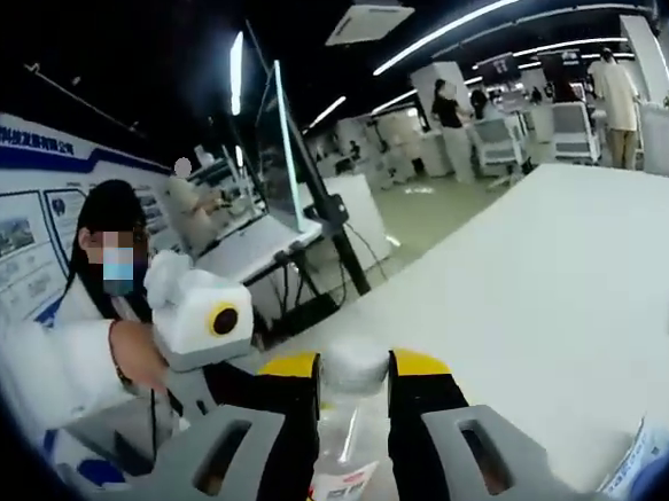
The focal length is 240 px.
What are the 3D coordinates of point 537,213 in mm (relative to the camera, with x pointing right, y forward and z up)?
(415, 365, 72)

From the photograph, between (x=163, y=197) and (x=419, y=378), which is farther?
(x=163, y=197)

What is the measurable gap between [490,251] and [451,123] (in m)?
3.076

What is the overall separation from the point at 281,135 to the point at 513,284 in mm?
372

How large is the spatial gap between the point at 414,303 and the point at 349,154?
193.31 inches

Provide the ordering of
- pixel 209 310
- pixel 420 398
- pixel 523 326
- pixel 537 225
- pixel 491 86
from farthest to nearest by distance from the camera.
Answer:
pixel 491 86 → pixel 537 225 → pixel 523 326 → pixel 209 310 → pixel 420 398

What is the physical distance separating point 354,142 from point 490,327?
5.074 metres

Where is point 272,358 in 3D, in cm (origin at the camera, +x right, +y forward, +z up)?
(-9.8, 34.5, -16.9)

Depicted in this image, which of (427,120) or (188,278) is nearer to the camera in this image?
(188,278)

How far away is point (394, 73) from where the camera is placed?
4162 mm

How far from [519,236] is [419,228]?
201.8cm

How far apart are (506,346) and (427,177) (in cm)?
431.7

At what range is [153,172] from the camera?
3.345 m

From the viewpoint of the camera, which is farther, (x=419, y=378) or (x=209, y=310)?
(x=209, y=310)

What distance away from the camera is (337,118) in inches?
182.83

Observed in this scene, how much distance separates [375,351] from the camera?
0.355ft

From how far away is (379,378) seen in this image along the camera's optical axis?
0.104m

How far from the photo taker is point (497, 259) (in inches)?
12.76

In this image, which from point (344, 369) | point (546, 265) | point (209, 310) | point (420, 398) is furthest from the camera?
point (546, 265)

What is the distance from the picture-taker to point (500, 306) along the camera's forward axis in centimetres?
24.7

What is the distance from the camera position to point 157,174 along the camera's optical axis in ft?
11.495

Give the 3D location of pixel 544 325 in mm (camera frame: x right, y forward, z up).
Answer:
(232, 185, -87)

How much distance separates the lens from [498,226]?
0.400 meters
